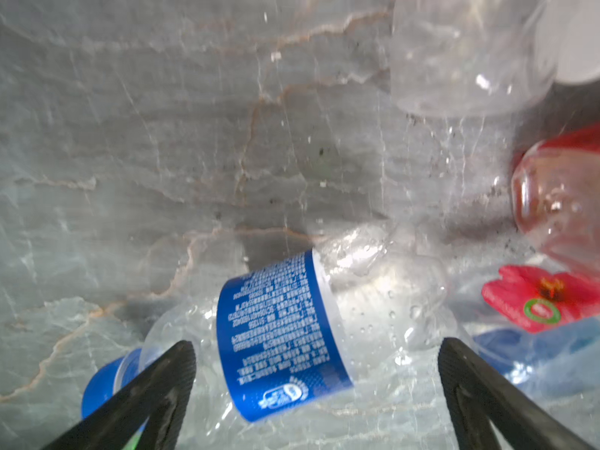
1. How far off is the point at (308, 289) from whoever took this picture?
10.0 centimeters
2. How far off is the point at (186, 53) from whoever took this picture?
11.0 centimeters
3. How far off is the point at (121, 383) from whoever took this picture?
13.4 centimeters
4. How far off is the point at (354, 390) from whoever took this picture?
17.6 centimeters
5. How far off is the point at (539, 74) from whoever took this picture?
11.8 centimeters
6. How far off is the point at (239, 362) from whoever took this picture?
9.9 centimeters
